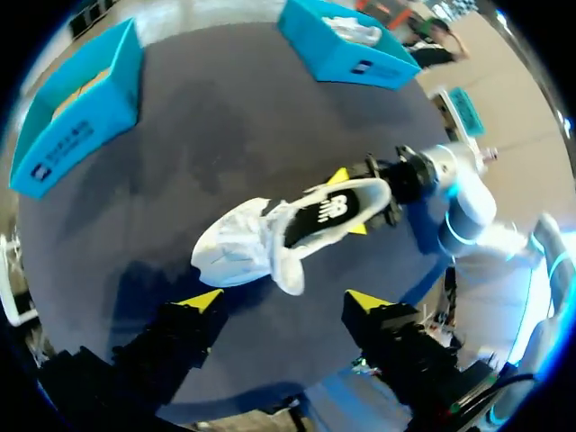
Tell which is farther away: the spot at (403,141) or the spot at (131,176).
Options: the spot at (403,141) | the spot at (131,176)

the spot at (403,141)

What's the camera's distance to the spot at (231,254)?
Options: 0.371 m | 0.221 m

0.221 m

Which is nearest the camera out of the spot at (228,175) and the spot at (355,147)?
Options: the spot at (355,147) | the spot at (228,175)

the spot at (228,175)

